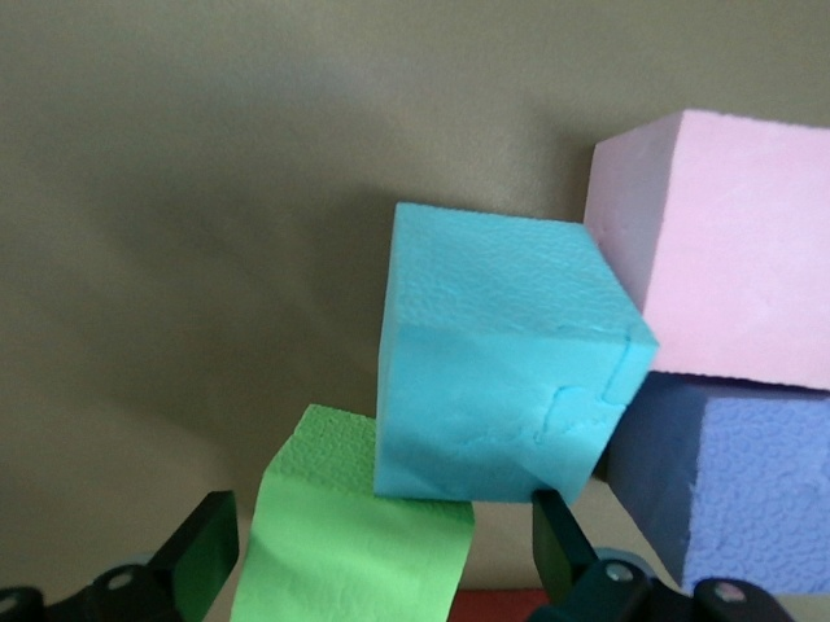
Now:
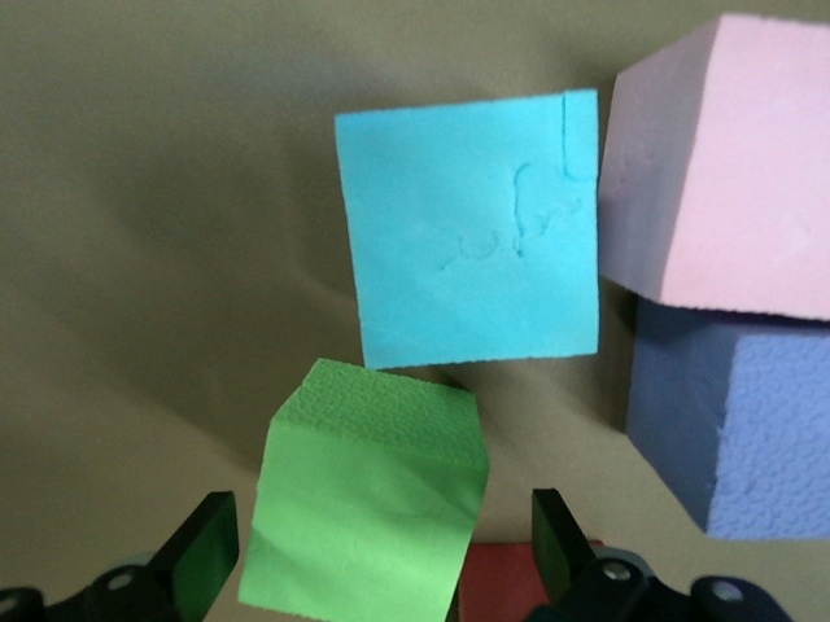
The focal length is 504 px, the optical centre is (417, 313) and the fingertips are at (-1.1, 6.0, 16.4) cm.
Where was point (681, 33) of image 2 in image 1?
[651, 115]
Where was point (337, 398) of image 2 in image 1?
[328, 448]
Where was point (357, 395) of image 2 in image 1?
[347, 445]
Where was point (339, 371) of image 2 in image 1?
[329, 418]
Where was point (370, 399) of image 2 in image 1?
[360, 449]
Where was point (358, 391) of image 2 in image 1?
[348, 440]
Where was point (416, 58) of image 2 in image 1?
[409, 124]
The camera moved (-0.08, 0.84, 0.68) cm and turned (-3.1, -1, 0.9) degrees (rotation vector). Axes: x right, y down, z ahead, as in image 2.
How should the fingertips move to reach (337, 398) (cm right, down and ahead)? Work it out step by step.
Match in image 1: (328, 448)
Lens distortion: small
Corrected for the turn = (328, 448) rotated by (3.1, 1, -0.9) degrees = (340, 420)
Shift in y = 420 - 398 = 22 px
Pixels from centre = 420 - 313 = 107 px
Depth = (focal length × move down - pixels from centre × move ahead) / shift = (504 × 0.84 - 107 × 0.68) / 22 = (423.36 - 72.76) / 22 = 350.6 / 22 = 15.9 cm
Right of the camera = (x - centre x) × depth / focal length = (337 - 417) × 15.9 / 504 = -2.5 cm
Down from the camera = (y - centre y) × depth / focal length = (398 - 313) × 15.9 / 504 = 2.7 cm
From the fingertips = (right, down, depth) - fingertips = (-2.5, 2.7, 15.9) - (-1.1, 6.0, 16.4) = (-1.4, -3.3, -0.5) cm
Is that point where the fingertips would close? no
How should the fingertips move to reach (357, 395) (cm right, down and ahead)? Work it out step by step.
Match in image 1: (347, 445)
Lens distortion: small
Corrected for the turn = (347, 445) rotated by (3.1, 1, -0.9) degrees = (359, 417)
Shift in y = 417 - 395 = 22 px
Pixels from centre = 417 - 313 = 104 px
Depth = (focal length × move down - pixels from centre × move ahead) / shift = (504 × 0.84 - 104 × 0.68) / 22 = (423.36 - 70.72) / 22 = 352.64 / 22 = 16.0 cm
Right of the camera = (x - centre x) × depth / focal length = (357 - 417) × 16.0 / 504 = -1.9 cm
Down from the camera = (y - centre y) × depth / focal length = (395 - 313) × 16.0 / 504 = 2.6 cm
From the fingertips = (right, down, depth) - fingertips = (-1.9, 2.6, 16.0) - (-1.1, 6.0, 16.4) = (-0.8, -3.4, -0.4) cm
Is that point where the fingertips would close? no
